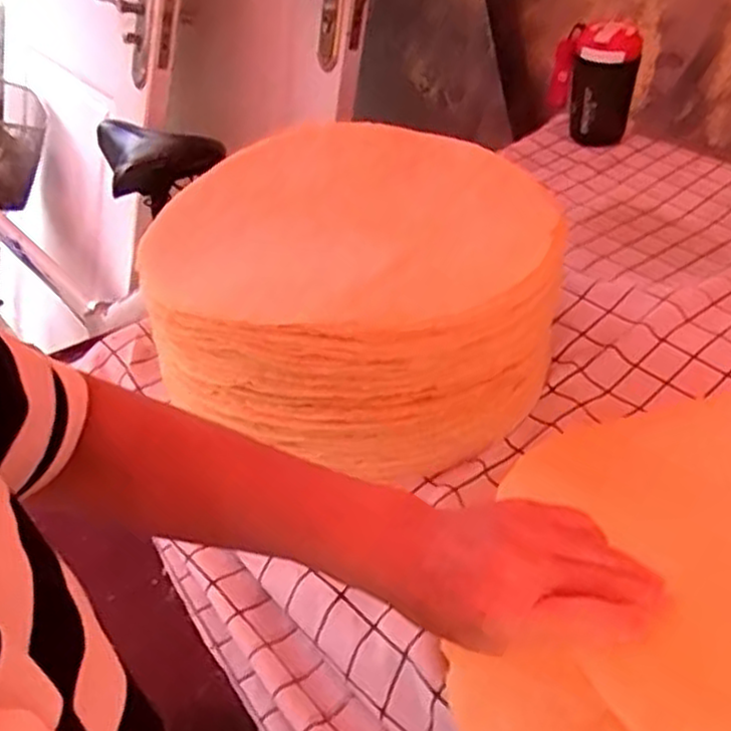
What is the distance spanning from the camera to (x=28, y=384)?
1.163 ft

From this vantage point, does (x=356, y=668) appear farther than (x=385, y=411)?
No

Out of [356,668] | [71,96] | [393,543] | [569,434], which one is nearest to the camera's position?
[393,543]

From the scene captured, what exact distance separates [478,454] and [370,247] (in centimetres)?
20.6

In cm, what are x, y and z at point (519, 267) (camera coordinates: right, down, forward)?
(12.0, -7.6, 58.5)

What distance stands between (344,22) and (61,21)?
0.58 meters

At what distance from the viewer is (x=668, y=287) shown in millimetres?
790

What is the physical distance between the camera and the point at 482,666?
1.495 ft

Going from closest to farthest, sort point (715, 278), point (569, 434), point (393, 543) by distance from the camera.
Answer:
point (393, 543)
point (569, 434)
point (715, 278)

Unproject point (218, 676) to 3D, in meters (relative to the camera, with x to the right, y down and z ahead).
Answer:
(-0.107, 0.225, 0.543)

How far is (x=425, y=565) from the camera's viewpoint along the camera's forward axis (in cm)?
35.8

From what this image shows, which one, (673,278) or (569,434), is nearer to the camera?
(569,434)

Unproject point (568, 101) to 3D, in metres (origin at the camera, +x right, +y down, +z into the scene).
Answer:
(0.286, -0.371, 1.053)

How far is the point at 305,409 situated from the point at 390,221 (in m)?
0.22

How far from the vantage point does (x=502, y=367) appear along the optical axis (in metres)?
0.61

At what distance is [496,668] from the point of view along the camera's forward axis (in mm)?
452

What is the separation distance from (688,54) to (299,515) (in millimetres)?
1046

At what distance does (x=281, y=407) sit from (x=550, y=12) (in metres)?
1.00

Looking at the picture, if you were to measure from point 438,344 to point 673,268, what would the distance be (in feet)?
1.36

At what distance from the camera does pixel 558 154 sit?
106.2 centimetres

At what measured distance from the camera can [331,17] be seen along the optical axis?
1.22 m

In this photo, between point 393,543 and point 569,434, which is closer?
point 393,543

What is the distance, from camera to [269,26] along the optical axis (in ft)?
4.12
